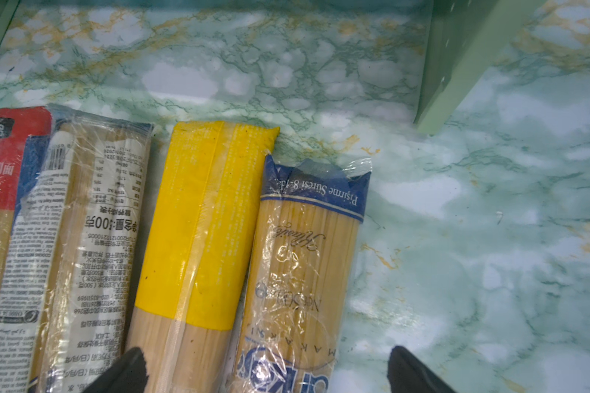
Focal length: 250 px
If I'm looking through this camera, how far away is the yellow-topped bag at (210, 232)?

6.9 inches

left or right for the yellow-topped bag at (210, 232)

Left

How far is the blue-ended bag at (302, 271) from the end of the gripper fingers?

2.7 inches

